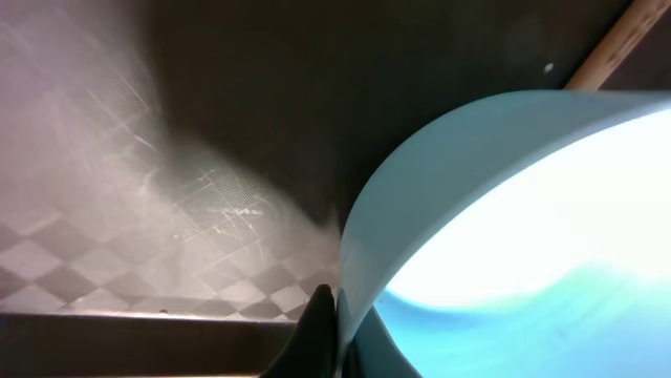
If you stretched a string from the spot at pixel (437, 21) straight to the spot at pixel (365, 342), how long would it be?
7.6 cm.

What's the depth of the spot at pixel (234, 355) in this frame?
13.4 cm.

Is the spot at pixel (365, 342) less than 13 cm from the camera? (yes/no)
Yes.

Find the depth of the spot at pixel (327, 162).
10.0 cm.

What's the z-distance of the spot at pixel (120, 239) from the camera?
9.9 cm.

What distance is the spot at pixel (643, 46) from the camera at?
10.0 cm.

